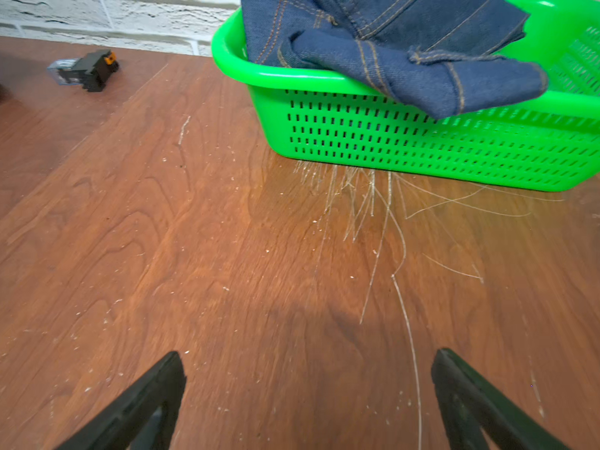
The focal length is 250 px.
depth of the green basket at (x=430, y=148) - 0.208 m.
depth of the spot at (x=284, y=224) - 0.211 m.
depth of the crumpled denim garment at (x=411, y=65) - 0.144 m.
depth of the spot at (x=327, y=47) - 0.160 m.
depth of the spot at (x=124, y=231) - 0.217 m.
